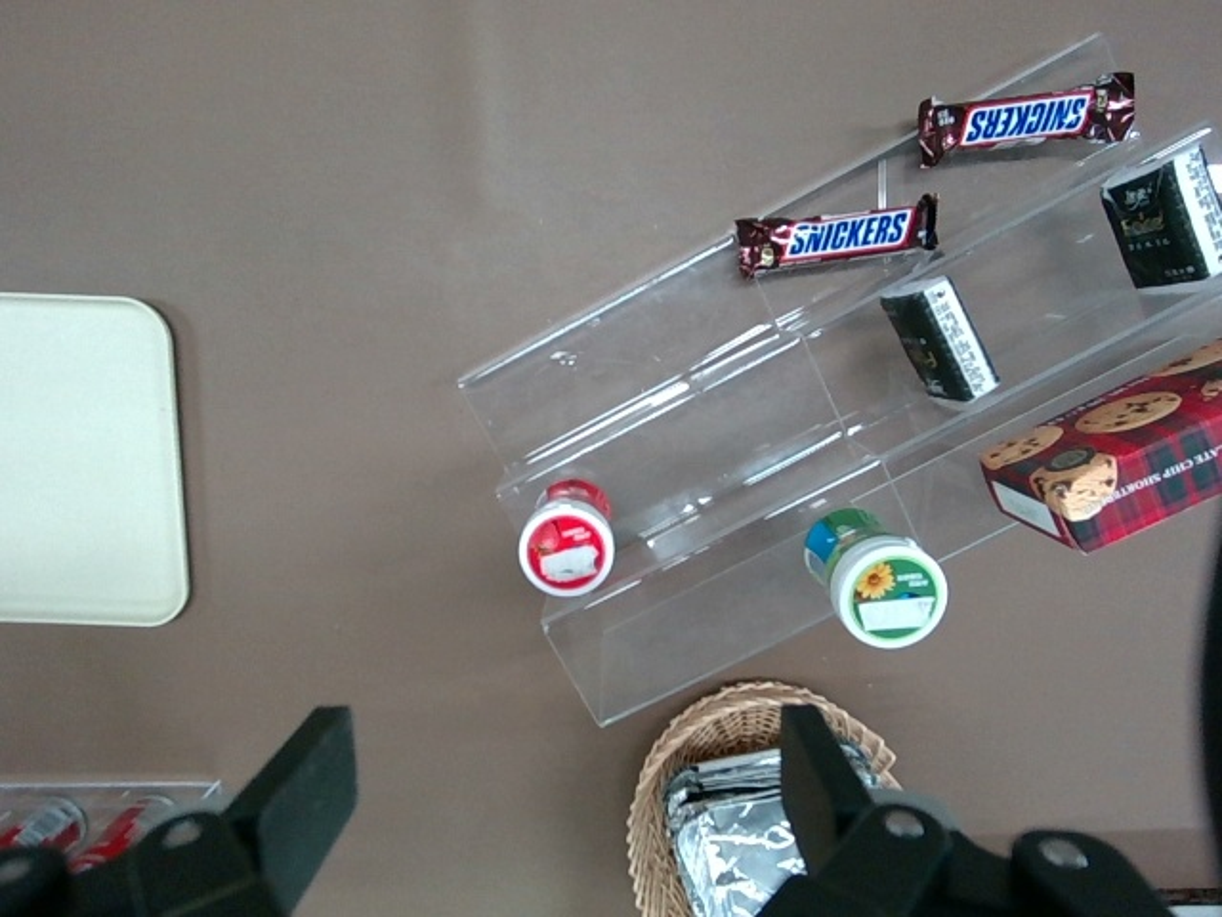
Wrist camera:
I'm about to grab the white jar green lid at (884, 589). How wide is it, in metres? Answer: 0.049 m
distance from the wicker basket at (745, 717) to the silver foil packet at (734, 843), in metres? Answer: 0.101 m
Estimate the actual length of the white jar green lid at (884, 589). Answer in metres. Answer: 0.080 m
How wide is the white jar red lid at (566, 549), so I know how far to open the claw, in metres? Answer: 0.050 m
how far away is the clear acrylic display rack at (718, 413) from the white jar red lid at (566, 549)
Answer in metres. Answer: 0.216 m
